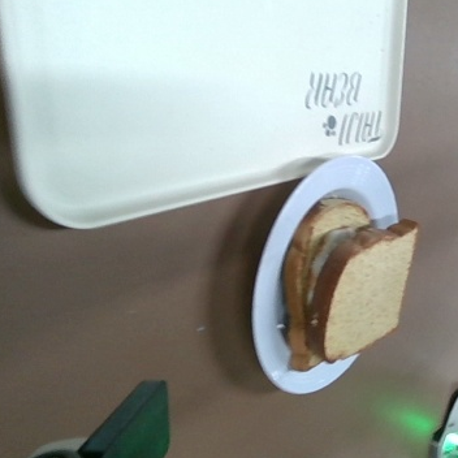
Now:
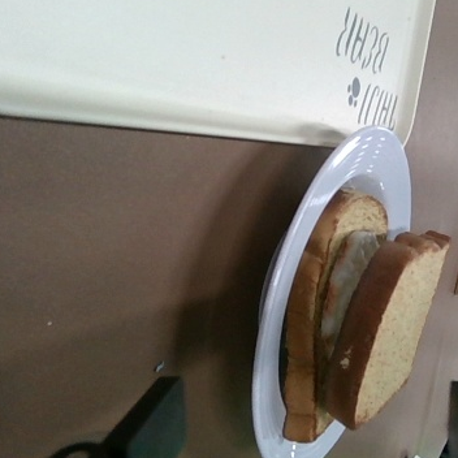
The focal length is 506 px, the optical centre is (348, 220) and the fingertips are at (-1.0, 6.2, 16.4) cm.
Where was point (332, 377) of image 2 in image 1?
[311, 331]
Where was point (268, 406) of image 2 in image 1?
[271, 351]
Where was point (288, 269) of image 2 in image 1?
[271, 267]
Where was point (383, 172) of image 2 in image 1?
[356, 183]
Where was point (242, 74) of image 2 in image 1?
[227, 154]
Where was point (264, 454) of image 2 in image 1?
[273, 380]
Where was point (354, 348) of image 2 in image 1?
[319, 313]
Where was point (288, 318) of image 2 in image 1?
[285, 294]
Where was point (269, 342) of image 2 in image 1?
[265, 313]
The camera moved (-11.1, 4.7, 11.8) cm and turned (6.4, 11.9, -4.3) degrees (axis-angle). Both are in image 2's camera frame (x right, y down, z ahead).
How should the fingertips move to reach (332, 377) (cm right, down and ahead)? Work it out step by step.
Same point in image 1: (311, 331)
Lens distortion: small
With the camera's turn undone = (311, 331) rotated by (-6.4, -11.9, 4.3) degrees = (188, 390)
Shift in x = 188 - 332 = -144 px
Pixels from centre = 188 - 348 = -160 px
Depth = (focal length * move right - pixels from centre * move ahead) / shift = (506 * (-11.1) - (-160) * 11.8) / (-144) = (-5616.6 - (-1888)) / (-144) = -3728.6 / (-144) = 25.9 cm
Right of the camera = (x - centre x) * depth / focal length = (332 - 348) * 25.9 / 506 = -0.8 cm
Down from the camera = (y - centre y) * depth / focal length = (377 - 220) * 25.9 / 506 = 8.0 cm
Offset = (right, down, depth) - fingertips = (-0.8, 8.0, 25.9) - (-1.0, 6.2, 16.4) = (0.2, 1.8, 9.5) cm
Between the fingers? no
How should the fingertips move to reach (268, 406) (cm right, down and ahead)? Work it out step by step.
Same point in image 1: (271, 351)
Lens distortion: small
With the camera's turn undone = (271, 351) rotated by (-6.4, -11.9, 4.3) degrees = (140, 412)
Shift in x = 140 - 268 = -128 px
Pixels from centre = 140 - 348 = -208 px
Depth = (focal length * move right - pixels from centre * move ahead) / shift = (506 * (-11.1) - (-208) * 11.8) / (-128) = (-5616.6 - (-2454.4)) / (-128) = -3162.2 / (-128) = 24.7 cm
Right of the camera = (x - centre x) * depth / focal length = (268 - 348) * 24.7 / 506 = -3.9 cm
Down from the camera = (y - centre y) * depth / focal length = (406 - 220) * 24.7 / 506 = 9.1 cm
Offset = (right, down, depth) - fingertips = (-3.9, 9.1, 24.7) - (-1.0, 6.2, 16.4) = (-2.9, 2.9, 8.3) cm
Between the fingers? no
